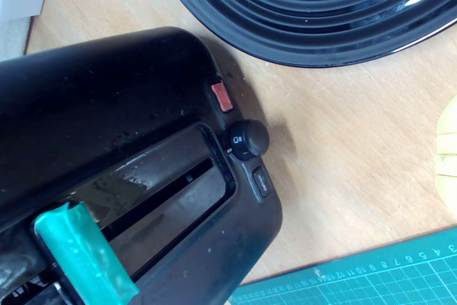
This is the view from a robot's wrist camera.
Question: Check this for me: is the knob wider than 2 cm?
Answer: Yes

Question: To drag the red button at <218, 88> across to the small black button at <262, 180>, does it go up or down in the image?
Answer: down

Question: To get to the knob, what vertical direction in the photo does the red button at <218, 88> need to move in?
Answer: down

